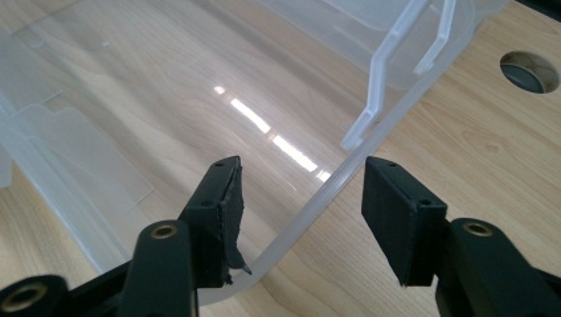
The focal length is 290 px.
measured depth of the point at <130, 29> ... 10.4 inches.
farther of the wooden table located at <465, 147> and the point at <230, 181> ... The wooden table located at <465, 147>.
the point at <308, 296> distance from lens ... 6.6 inches.
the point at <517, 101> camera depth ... 9.4 inches.
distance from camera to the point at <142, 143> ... 8.3 inches.
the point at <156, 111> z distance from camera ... 8.8 inches.
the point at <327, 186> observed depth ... 7.9 inches.
